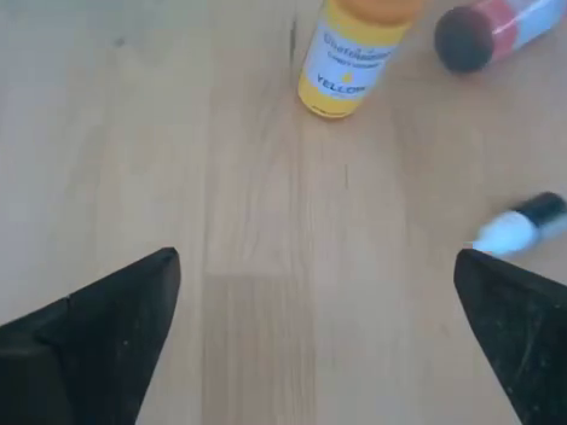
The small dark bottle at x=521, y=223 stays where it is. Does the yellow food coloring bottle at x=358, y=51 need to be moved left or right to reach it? right
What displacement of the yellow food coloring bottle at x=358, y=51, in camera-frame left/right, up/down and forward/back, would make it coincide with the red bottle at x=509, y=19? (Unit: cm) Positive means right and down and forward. 8.4, -3.3, 4.4
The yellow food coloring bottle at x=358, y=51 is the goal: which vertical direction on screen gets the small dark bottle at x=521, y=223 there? up
